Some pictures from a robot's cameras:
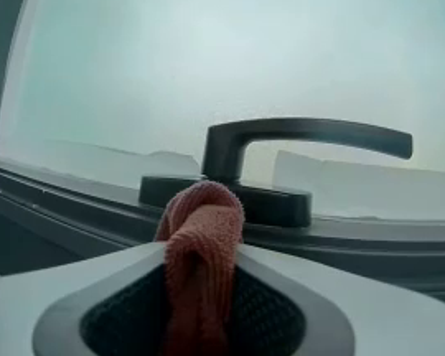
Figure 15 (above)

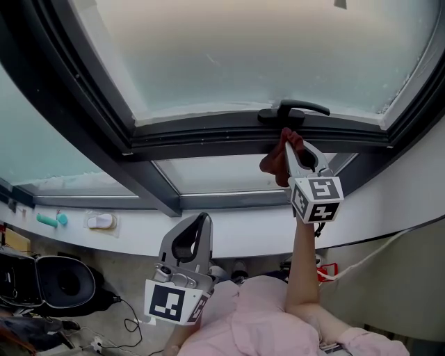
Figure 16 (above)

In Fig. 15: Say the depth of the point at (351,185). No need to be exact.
The point at (351,185) sits 7 inches from the camera.

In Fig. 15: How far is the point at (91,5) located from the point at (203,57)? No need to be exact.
The vector from the point at (91,5) to the point at (203,57) has a length of 7 inches.

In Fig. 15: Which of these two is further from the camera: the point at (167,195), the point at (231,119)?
Out of the point at (167,195) and the point at (231,119), the one further from the camera is the point at (231,119).

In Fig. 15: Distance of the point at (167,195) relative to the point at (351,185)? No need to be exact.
Straight-line distance, the point at (351,185) to the point at (167,195): 5 inches.

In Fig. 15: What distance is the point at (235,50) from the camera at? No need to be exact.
The distance from the camera to the point at (235,50) is 8 inches.

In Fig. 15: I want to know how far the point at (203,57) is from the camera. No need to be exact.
The point at (203,57) is at a depth of 8 inches.

